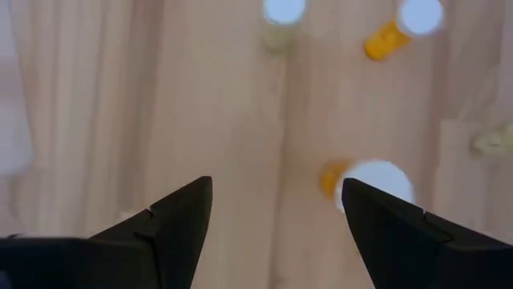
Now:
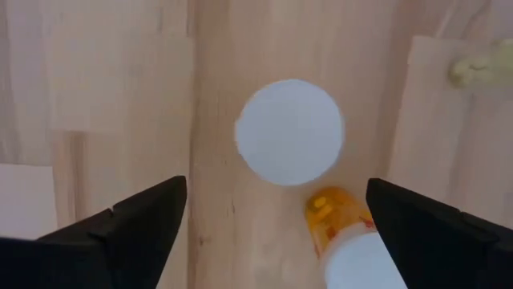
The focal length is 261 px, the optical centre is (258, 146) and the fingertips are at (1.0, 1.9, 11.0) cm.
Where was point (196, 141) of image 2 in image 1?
[282, 195]
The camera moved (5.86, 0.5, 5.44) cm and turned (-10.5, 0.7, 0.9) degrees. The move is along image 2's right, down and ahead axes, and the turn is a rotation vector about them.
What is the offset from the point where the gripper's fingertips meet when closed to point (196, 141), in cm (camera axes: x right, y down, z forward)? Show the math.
Match in image 1: (282, 195)
Lens distortion: small
Without the rotation = (282, 195) rotated by (10.5, -0.7, -0.9) degrees = (279, 146)
Parallax in x = 279 − 196 = 83 px
Pixels from centre = 279 − 258 = 21 px
Depth = (focal length × move right − pixels from centre × move ahead) / parallax = (261 × 5.86 − 21 × 5.44) / 83 = (1529.46 − 114.24) / 83 = 1415.22 / 83 = 17.1 cm
Right of the camera = (x − centre x) × depth / focal length = (196 − 258) × 17.1 / 261 = -4.1 cm
Down from the camera = (y − centre y) × depth / focal length = (141 − 146) × 17.1 / 261 = -0.3 cm
Offset = (right, down, depth) − fingertips = (-4.1, -0.3, 17.1) − (1.0, 1.9, 11.0) = (-5.1, -2.2, 6.1) cm
Between the fingers? no
